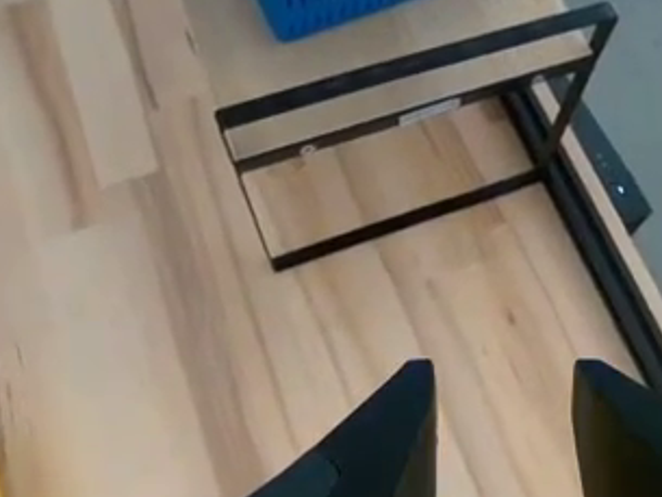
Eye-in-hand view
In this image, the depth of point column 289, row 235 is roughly 498mm.
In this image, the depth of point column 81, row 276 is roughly 495mm.
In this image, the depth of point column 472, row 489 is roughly 426mm.
